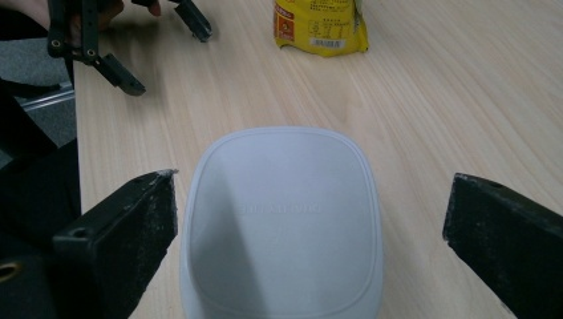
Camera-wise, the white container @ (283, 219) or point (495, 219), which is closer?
Point (495, 219), by the look of it.
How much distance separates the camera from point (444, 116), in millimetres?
Approximately 257 millimetres.
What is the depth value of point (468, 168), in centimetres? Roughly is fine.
Estimated at 23 centimetres.
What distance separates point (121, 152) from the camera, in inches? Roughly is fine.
Estimated at 10 inches.
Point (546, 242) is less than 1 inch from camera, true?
No
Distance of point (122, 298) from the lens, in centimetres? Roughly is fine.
Roughly 7 centimetres.
